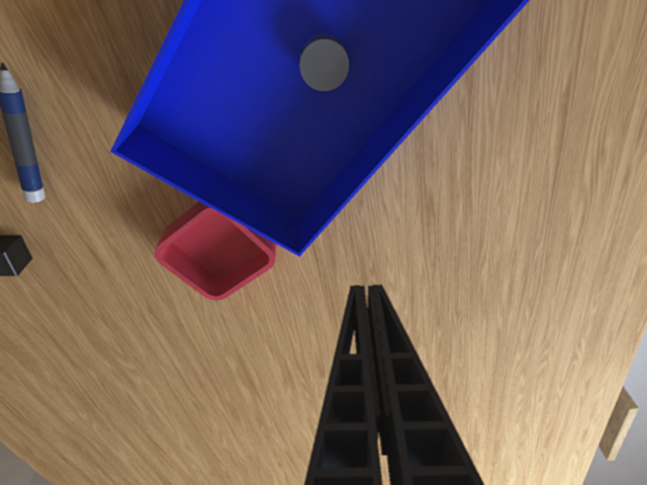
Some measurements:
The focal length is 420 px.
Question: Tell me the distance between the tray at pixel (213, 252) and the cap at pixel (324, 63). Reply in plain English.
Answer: The 3D distance between the tray at pixel (213, 252) and the cap at pixel (324, 63) comes to 10.0 in.

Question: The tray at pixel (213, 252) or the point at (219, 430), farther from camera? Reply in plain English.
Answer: Out of the tray at pixel (213, 252) and the point at (219, 430), the one further from the camera is the point at (219, 430).

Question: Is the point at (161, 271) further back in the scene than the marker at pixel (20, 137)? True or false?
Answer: true

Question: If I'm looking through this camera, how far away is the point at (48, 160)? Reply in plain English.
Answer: The point at (48, 160) has a depth from the camera of 16.9 in.

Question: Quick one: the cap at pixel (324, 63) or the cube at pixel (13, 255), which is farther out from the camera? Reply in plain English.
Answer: Between the cube at pixel (13, 255) and the cap at pixel (324, 63), the object deeper in the scene is the cube.

